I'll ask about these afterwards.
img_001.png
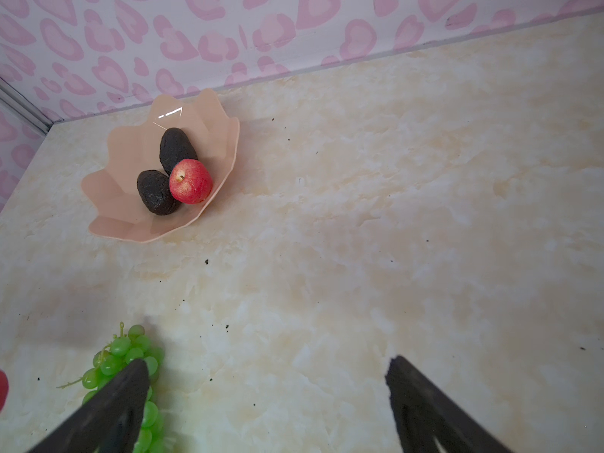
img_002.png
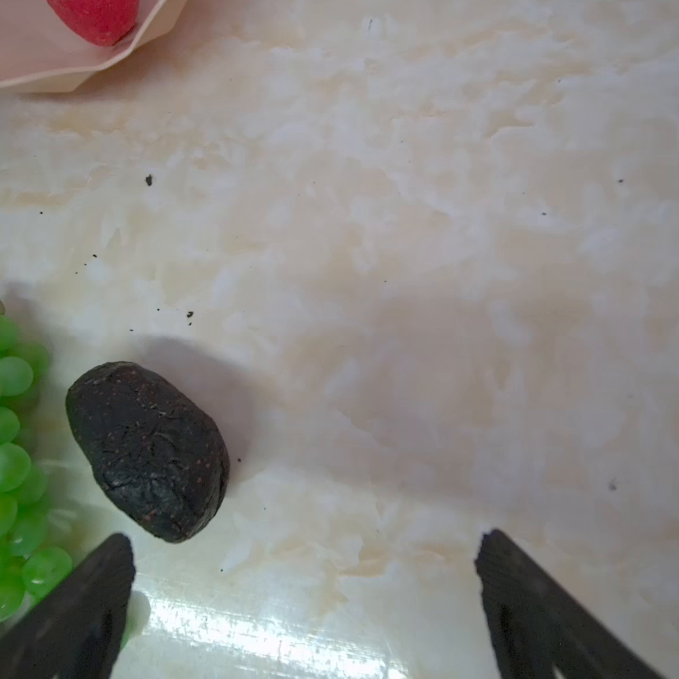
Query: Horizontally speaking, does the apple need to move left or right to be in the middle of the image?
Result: right
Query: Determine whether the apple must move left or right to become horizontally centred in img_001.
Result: right
